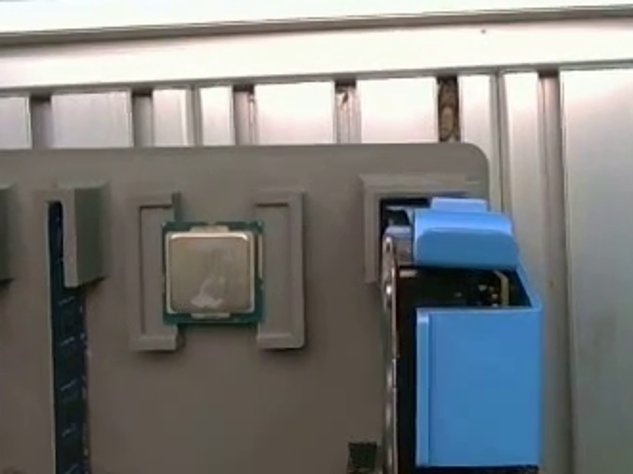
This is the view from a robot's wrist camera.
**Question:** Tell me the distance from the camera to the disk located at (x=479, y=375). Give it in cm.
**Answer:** 11.5 cm

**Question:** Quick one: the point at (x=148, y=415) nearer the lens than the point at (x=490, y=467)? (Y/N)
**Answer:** N

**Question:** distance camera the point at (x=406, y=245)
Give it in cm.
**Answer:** 13.1 cm

